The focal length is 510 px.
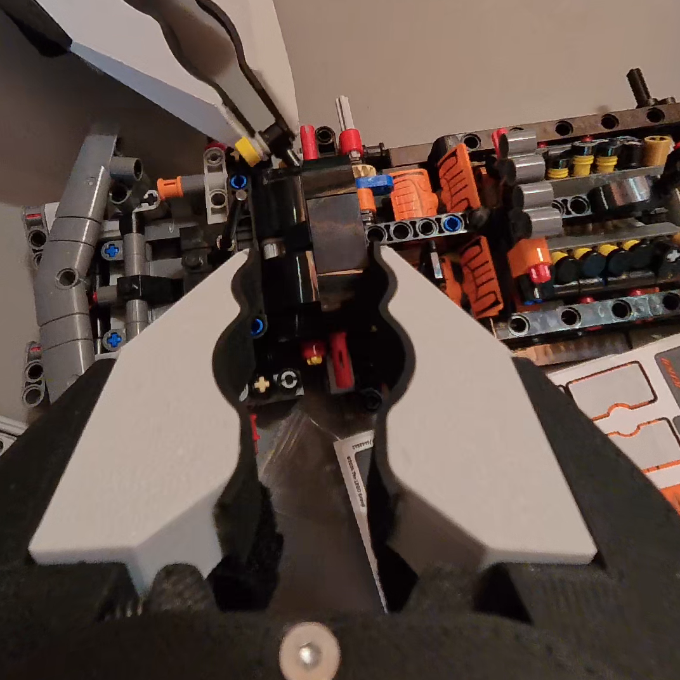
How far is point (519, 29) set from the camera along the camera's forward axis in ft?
0.703

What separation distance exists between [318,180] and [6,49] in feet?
0.557

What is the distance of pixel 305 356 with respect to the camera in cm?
15.3

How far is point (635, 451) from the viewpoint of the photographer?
16.9 cm

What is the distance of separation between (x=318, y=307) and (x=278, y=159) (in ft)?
0.181

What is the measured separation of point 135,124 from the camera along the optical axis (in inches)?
7.88

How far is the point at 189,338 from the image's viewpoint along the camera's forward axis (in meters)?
0.096

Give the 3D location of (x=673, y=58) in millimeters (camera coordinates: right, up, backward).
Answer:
(138, 119, -212)

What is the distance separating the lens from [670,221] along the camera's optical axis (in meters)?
0.176

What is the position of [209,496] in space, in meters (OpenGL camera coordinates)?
(-0.018, -0.020, -0.069)

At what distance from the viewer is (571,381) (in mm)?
177

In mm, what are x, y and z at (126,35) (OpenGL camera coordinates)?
(-62, 88, -137)

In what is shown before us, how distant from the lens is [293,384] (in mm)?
160

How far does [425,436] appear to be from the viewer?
0.080 meters
